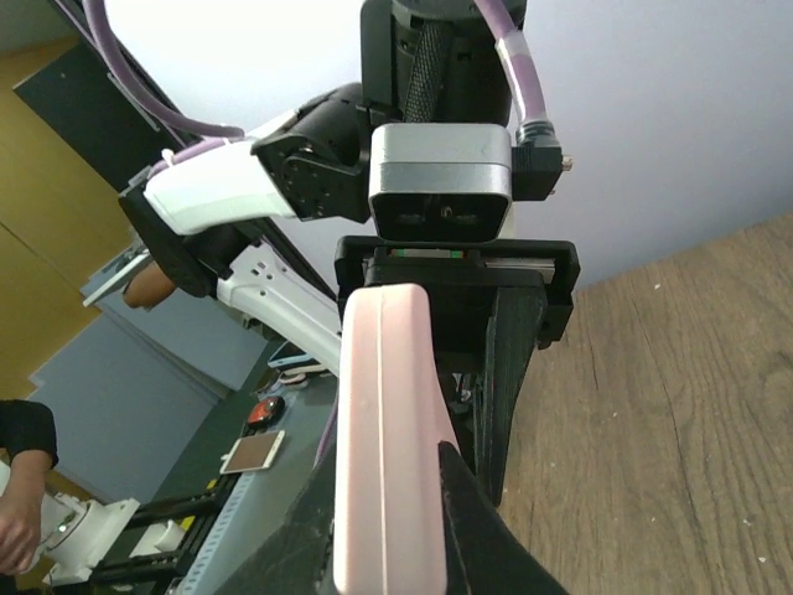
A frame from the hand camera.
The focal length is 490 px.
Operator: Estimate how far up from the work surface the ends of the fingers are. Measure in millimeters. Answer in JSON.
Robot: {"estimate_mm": 334}
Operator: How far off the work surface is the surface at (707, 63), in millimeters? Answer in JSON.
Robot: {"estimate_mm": 178}
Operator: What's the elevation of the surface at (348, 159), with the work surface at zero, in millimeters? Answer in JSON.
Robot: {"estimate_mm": 362}
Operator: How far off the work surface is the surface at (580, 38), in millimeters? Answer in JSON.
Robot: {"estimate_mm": 276}
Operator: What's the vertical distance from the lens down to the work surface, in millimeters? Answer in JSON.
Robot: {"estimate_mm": 397}
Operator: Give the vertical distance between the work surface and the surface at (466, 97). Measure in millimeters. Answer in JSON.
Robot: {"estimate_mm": 361}
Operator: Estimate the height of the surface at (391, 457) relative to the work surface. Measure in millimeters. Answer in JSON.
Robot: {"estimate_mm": 360}
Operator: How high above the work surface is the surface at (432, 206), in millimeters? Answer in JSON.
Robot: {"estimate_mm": 354}
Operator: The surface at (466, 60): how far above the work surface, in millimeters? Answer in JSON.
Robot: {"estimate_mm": 374}
